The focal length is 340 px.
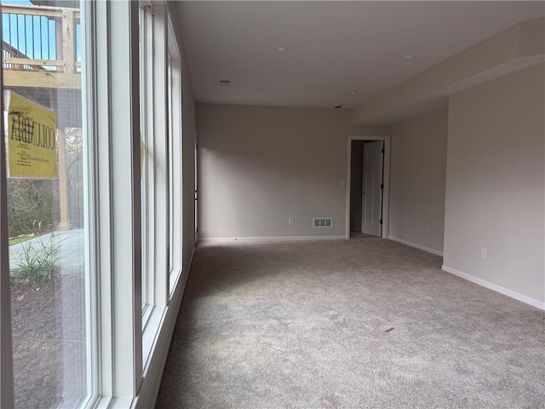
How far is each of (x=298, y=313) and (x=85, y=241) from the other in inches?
82.5

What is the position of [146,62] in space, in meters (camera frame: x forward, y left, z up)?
(2.10, 0.78, 0.87)

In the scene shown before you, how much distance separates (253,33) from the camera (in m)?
3.30

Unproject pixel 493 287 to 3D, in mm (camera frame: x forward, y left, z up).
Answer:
(3633, -2359, -886)

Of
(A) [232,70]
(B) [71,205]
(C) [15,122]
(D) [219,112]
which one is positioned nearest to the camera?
(C) [15,122]

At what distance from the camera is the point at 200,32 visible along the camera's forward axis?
3.30m

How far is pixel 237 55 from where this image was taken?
3.91 m

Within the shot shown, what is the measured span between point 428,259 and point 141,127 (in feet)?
14.6

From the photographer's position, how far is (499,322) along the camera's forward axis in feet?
9.04

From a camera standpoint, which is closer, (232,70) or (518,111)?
(518,111)

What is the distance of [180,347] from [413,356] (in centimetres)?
152

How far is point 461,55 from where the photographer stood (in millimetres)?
3693

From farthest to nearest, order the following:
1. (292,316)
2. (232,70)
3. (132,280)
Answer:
(232,70), (292,316), (132,280)

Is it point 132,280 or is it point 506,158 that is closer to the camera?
point 132,280

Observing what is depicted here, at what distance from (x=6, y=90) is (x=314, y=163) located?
6179 millimetres

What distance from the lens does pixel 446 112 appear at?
5117 millimetres

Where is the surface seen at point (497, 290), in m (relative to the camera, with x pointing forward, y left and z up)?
(3.57, -2.36, -0.91)

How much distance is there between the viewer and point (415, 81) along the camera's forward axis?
4594 millimetres

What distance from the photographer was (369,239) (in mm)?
6734

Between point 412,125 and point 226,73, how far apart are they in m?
3.50

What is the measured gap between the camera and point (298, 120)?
21.7 ft

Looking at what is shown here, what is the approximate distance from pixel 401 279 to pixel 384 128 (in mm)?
3853

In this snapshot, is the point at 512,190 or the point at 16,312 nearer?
the point at 16,312
